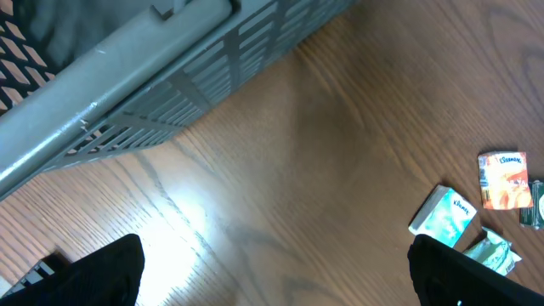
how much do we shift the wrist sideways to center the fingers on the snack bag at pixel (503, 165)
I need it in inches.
11.7 in to the right
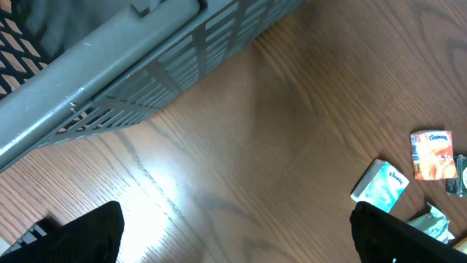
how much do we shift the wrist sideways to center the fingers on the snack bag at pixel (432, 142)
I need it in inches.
11.7 in to the right
